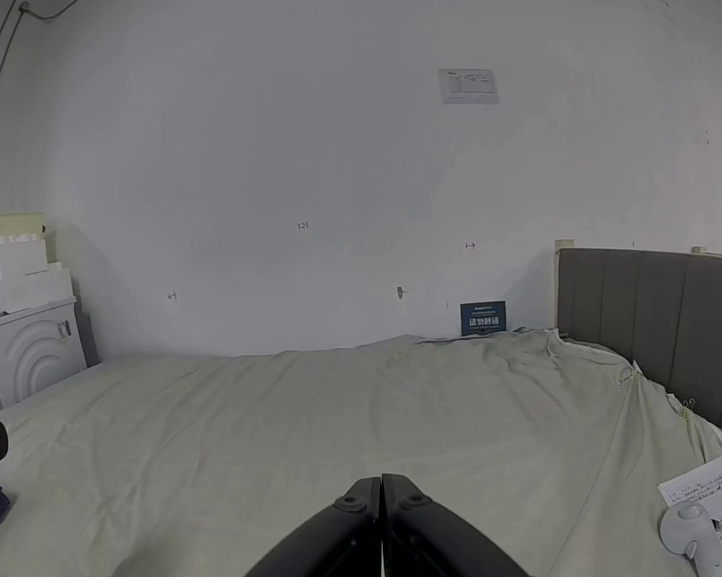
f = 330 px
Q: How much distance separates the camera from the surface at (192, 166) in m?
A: 1.27 meters.
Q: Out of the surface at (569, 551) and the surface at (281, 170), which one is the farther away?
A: Probably the surface at (281, 170).
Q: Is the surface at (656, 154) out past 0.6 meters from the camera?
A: yes
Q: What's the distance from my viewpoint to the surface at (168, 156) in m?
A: That's 1.27 meters.
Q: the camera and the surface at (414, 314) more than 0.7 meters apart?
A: yes
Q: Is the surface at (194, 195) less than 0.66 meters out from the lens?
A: no
